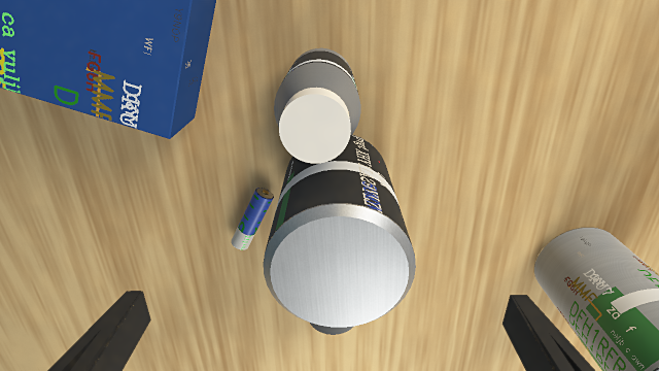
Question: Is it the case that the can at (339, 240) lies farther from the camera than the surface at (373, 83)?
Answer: nope

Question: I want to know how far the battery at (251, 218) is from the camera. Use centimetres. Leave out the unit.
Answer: 28.1

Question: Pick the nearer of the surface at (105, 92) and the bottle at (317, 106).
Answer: bottle at (317, 106)

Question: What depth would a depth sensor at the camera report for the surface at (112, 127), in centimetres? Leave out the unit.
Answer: 26.6

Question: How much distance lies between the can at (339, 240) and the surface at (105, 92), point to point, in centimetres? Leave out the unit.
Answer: 15.2

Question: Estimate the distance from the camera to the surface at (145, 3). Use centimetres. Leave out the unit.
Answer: 19.1

